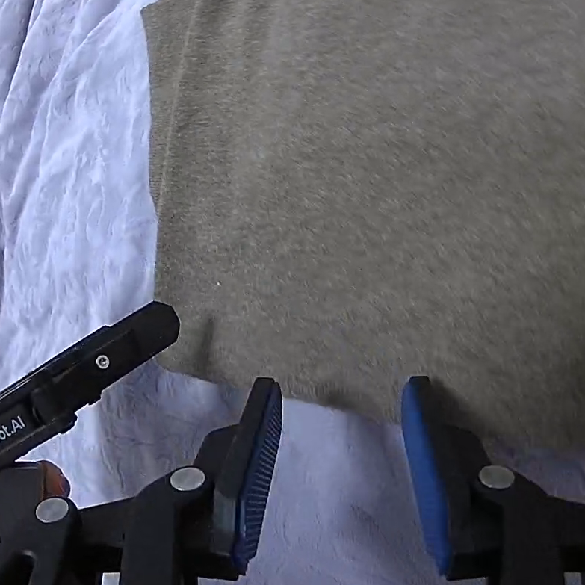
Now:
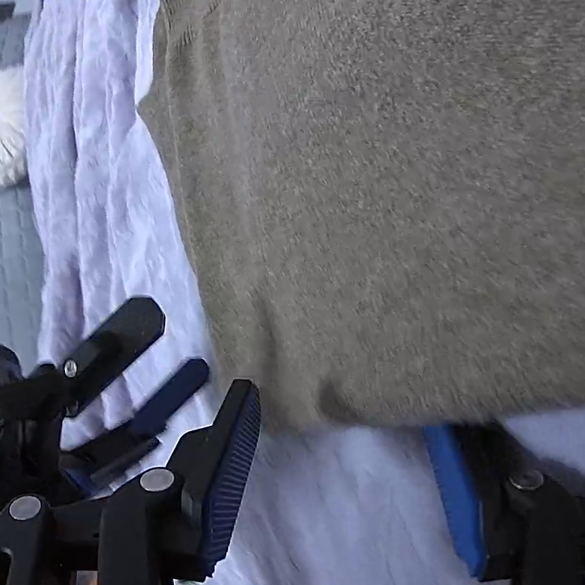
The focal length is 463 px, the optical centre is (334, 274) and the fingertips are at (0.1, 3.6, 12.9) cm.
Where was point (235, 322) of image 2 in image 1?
[188, 265]
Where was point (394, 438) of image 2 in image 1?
[349, 422]
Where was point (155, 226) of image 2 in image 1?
[105, 126]
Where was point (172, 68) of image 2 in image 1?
out of view
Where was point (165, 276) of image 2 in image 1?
[99, 179]
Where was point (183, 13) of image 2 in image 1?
out of view
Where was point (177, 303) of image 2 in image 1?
[105, 211]
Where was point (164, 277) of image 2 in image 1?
[97, 180]
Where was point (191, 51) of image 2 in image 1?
out of view
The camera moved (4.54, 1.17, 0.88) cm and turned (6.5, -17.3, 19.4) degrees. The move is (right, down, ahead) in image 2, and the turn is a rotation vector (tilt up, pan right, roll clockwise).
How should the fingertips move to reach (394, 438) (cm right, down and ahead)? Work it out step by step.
Same point in image 1: (349, 422)
Lens distortion: small
Without the rotation = (349, 422) rotated by (-6.5, 17.3, -19.4) degrees = (562, 455)
Disparity in x = 562 - 394 = 168 px
Pixels from centre = 562 - 334 = 228 px
Depth = (focal length * move right - pixels from centre * move ahead) / disparity = (463 * 4.54 - 228 * 0.88) / 168 = (2102.02 - 200.64) / 168 = 1901.38 / 168 = 11.3 cm
Right of the camera ≈ 1.6 cm
Down from the camera ≈ 4.2 cm
From the fingertips = (right, down, depth) - fingertips = (1.6, 4.2, 11.3) - (0.1, 3.6, 12.9) = (1.5, 0.6, -1.6) cm
Would closing now pinch that exact spot? yes
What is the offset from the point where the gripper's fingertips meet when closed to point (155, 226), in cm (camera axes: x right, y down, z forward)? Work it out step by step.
Same point in image 1: (105, 126)
Lens distortion: too large to triangulate
Estimated depth ≈ 27.9 cm
Right of the camera ≈ -11.4 cm
Down from the camera ≈ -3.0 cm
From the fingertips = (right, down, depth) - fingertips = (-11.4, -3.0, 27.9) - (0.1, 3.6, 12.9) = (-11.5, -6.6, 15.0) cm
Would closing now pinch that exact spot? no
